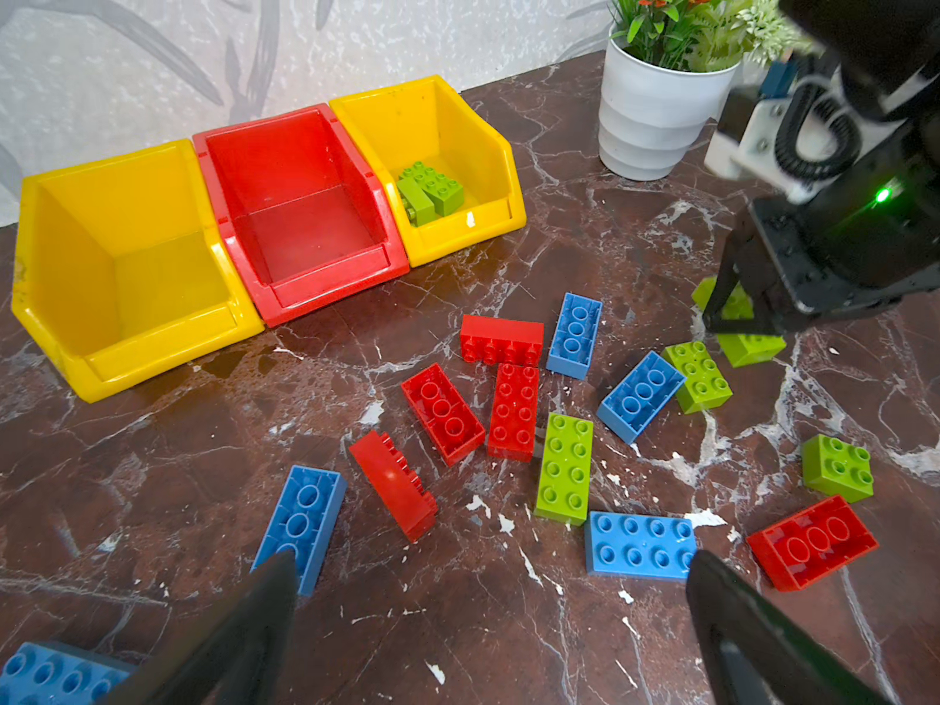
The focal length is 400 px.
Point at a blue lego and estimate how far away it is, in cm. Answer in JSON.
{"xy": [302, 522], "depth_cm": 24.4}
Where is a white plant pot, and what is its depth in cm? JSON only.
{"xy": [658, 104], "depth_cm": 38.2}
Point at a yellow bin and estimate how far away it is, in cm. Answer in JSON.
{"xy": [130, 299], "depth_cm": 34.4}
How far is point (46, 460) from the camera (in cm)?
27.3
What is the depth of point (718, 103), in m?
0.399
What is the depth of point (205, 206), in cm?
29.7
